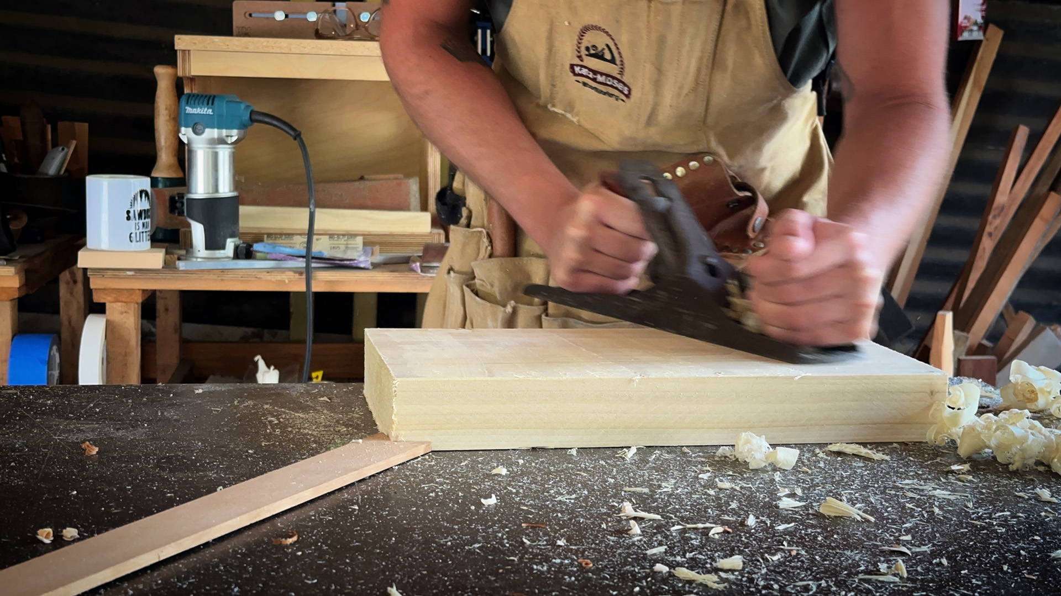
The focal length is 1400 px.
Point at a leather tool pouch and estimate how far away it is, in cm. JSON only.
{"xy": [718, 202], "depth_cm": 123.7}
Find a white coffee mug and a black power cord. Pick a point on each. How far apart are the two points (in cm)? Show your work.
White coffee mug: pixel (118, 212), depth ≈ 174.6 cm
Black power cord: pixel (308, 229), depth ≈ 186.3 cm
Gap in the image plane ≈ 21.9 cm
Depth gap = 186.3 − 174.6 = 11.7 cm
Straight-line distance = √(gap in the image plane² + depth gap²) = √(21.9² + 11.7²) = 24.8 cm
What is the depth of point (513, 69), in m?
1.305
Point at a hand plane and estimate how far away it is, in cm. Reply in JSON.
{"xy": [682, 278], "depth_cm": 115.7}
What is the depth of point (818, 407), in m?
1.133
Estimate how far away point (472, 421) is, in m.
1.101
